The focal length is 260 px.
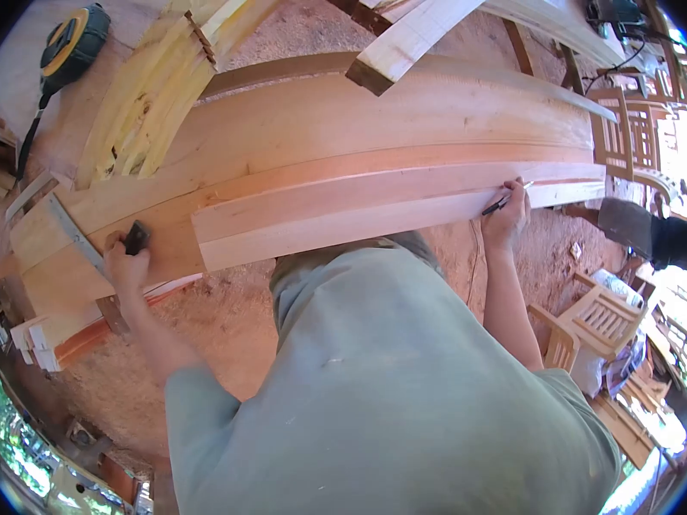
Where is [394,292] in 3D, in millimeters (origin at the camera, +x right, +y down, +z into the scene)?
(62, 42, 311)

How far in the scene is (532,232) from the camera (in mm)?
1532

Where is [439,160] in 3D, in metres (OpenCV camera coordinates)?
(0.183, -0.185, 0.456)

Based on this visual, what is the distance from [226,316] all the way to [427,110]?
1386mm

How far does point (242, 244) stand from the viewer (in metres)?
0.401

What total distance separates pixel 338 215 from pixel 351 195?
0.038 metres

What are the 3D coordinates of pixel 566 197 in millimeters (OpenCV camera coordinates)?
(561, -154, 472)

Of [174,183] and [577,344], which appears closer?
[174,183]

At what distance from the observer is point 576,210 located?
4.522 feet

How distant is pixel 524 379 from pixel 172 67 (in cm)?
43.4

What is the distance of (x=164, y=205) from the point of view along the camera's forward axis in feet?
1.285

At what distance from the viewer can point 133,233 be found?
1.227 feet

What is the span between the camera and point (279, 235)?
1.337ft

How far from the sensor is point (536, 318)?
1722 mm

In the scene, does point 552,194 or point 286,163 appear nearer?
point 286,163

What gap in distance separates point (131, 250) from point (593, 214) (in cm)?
235.0

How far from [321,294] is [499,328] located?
0.287m

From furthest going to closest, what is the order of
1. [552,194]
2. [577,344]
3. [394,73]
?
[577,344]
[552,194]
[394,73]

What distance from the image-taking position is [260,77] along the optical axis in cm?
35.8

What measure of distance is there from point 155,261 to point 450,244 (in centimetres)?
143.4

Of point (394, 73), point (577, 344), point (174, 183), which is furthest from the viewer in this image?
point (577, 344)

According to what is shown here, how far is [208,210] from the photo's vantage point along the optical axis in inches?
14.59
